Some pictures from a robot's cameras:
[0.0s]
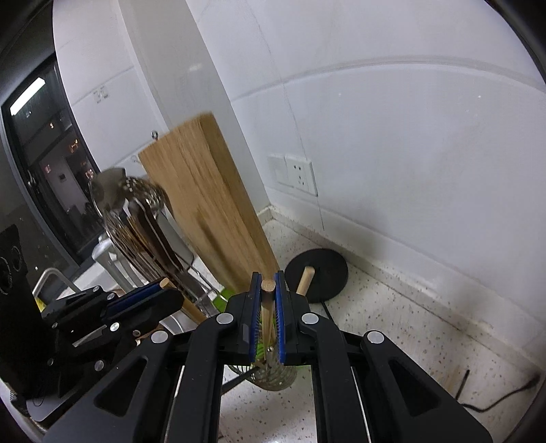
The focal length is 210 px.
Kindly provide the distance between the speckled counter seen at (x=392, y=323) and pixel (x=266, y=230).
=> approximately 490mm
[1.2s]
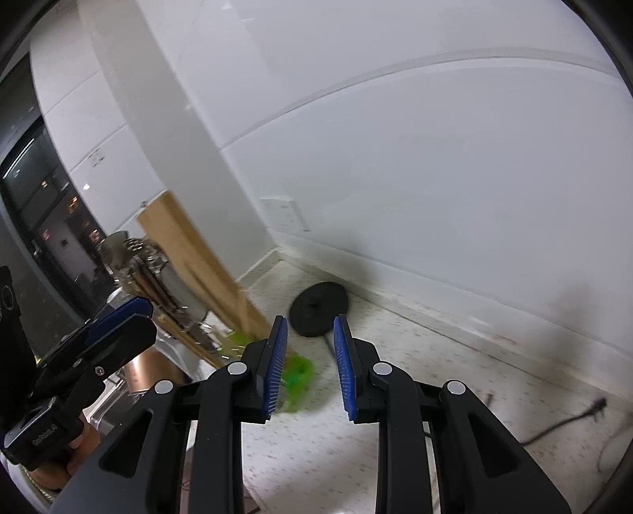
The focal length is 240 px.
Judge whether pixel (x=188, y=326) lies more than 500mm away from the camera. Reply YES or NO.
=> NO
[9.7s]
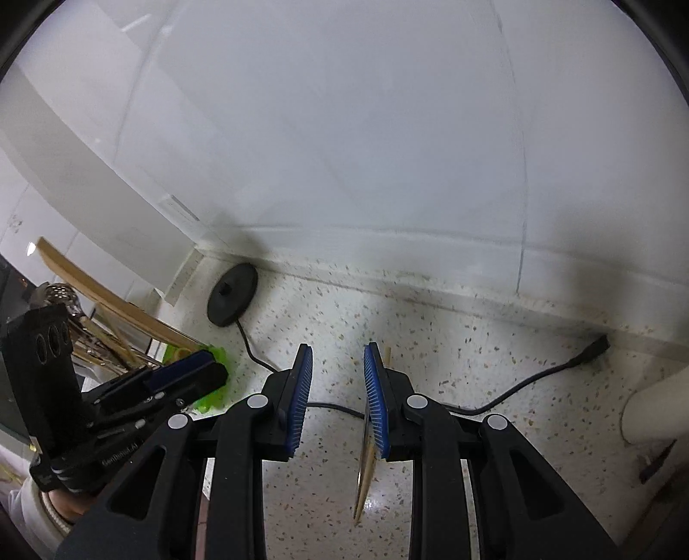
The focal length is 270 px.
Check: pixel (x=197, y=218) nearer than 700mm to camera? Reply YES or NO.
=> YES
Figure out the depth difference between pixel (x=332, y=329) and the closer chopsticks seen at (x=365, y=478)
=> approximately 142mm
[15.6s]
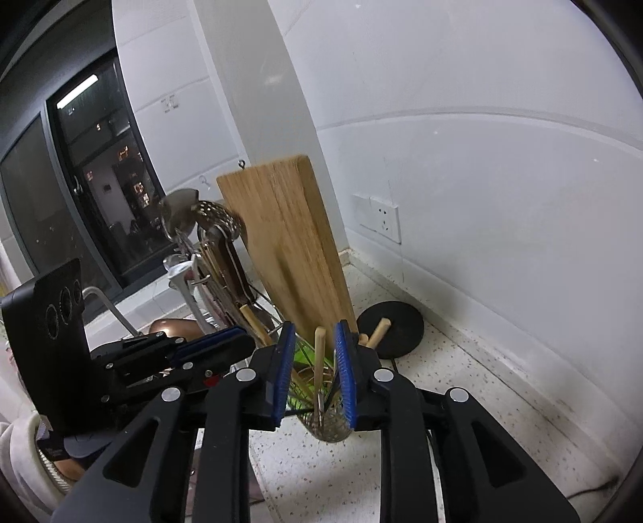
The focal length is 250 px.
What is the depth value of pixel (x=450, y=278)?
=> approximately 408mm
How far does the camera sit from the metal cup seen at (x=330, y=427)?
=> approximately 281mm
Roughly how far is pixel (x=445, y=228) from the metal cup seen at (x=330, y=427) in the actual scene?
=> approximately 346mm
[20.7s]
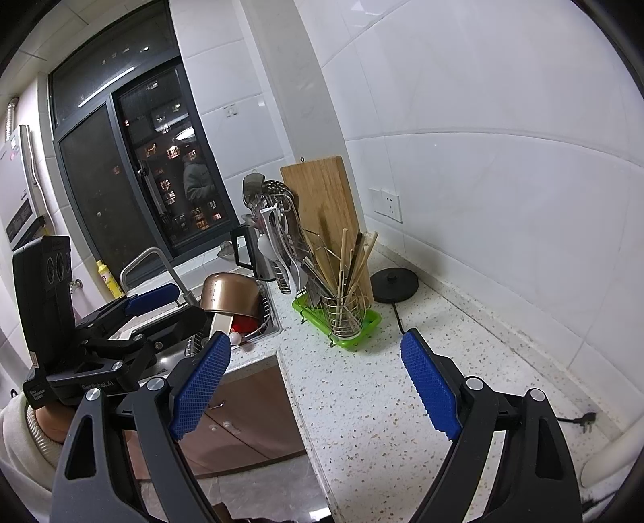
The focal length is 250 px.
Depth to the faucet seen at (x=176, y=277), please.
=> approximately 878mm
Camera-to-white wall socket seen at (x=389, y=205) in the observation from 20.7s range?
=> approximately 733mm
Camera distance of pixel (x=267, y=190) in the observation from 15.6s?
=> approximately 249mm
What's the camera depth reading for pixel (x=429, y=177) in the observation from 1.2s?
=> approximately 239mm
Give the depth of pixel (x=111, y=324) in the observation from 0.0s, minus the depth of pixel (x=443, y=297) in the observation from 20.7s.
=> -524mm
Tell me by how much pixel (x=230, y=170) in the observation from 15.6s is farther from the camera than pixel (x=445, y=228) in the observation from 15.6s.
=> approximately 348mm
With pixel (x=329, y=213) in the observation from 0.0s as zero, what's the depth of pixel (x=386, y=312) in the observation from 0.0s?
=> approximately -119mm
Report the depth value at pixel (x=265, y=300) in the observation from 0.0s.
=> approximately 116mm
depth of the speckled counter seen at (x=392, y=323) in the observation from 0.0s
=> approximately 334mm
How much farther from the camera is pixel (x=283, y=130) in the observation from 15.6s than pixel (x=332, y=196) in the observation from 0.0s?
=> 124mm
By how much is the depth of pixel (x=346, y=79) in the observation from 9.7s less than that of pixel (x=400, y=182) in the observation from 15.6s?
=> 287mm
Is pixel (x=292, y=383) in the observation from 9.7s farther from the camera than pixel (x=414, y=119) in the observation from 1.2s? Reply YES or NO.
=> NO
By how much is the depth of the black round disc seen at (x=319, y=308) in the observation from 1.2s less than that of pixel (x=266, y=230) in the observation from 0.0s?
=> 144mm
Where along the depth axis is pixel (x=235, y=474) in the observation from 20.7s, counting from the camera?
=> approximately 929mm
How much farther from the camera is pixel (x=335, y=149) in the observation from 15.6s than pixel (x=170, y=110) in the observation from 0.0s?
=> 100mm
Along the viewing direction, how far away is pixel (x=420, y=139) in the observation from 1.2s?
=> approximately 212mm
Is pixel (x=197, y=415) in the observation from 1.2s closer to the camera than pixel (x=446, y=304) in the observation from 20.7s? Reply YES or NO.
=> YES
